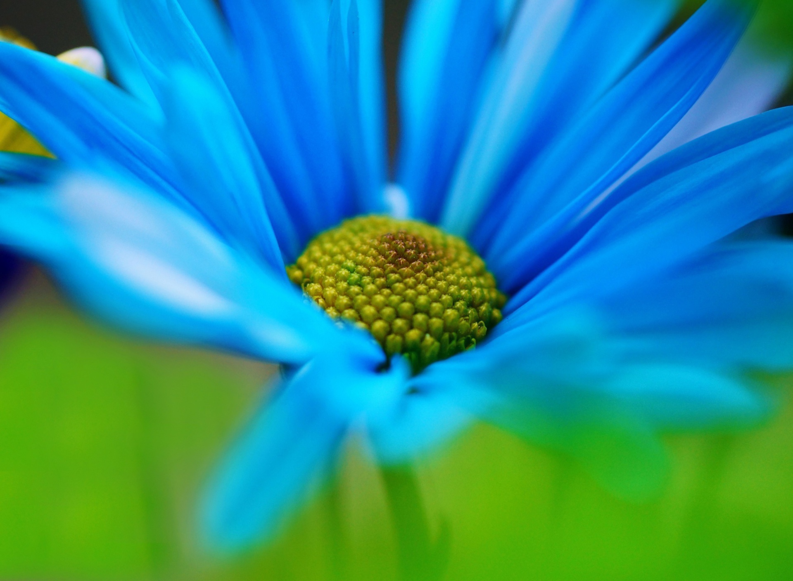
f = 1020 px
Operator: Between the white petal tip located at [86, 60] and the curved petal located at [595, 395], how far is it?
Robot: 6.0 centimeters
Operator: Find which of the curved petal located at [595, 395] and the white petal tip located at [86, 60] lies farther from the camera.
Robot: The white petal tip
Operator: Based on this photo, what's the distance between the blue daisy petal located at [292, 446] and pixel [601, 418]?
Robot: 2.1 centimeters
Operator: Range to pixel [624, 432]?
Robot: 6.8 centimeters
Operator: depth from camera for the blue daisy petal located at [292, 446]
Robot: 6.3 centimeters
Operator: What's nearer the camera in this picture, pixel [601, 418] or pixel [83, 462]?
Robot: Pixel [601, 418]
Operator: Say the depth of pixel [104, 308].
Robot: 5.9 centimeters
Operator: I'd like to know the distance between pixel [83, 462] and pixel [104, 308].
Robot: 7.4 centimeters
